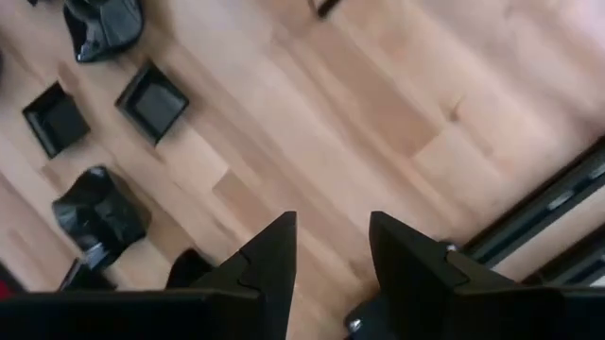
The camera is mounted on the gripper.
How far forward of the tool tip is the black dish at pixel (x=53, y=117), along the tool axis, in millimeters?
235 mm
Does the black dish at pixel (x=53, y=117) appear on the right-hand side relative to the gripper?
no
